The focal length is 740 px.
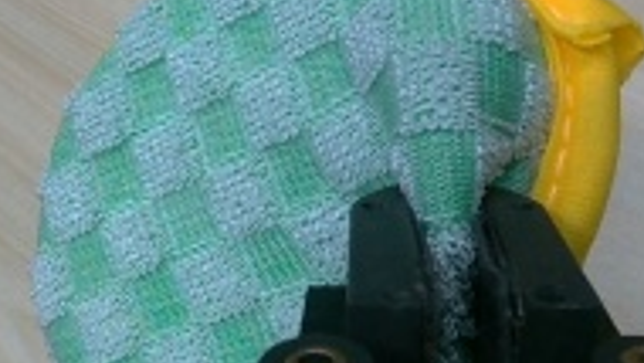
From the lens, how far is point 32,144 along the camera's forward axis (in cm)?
25.3

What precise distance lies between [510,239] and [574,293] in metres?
0.013

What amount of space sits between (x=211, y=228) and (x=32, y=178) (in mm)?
149

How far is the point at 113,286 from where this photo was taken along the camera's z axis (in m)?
0.131

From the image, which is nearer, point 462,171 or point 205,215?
point 462,171

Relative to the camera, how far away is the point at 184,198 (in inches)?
4.90

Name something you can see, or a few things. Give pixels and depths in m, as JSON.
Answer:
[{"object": "green cloth", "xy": [310, 120], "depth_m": 0.111}]

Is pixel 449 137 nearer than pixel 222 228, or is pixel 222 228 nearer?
pixel 449 137

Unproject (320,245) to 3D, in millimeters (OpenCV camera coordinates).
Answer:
(0, 9, 107)

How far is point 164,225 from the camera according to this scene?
4.96 inches

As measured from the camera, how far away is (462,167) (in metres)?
0.095

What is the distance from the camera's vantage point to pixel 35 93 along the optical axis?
0.861ft

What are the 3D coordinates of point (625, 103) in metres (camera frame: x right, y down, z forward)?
(0.088, -0.023, 0.208)

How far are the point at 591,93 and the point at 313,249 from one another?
5.0cm

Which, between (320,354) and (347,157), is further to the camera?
(347,157)

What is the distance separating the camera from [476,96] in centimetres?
9.6

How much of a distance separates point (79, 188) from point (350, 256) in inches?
2.94

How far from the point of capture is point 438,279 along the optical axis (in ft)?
0.304
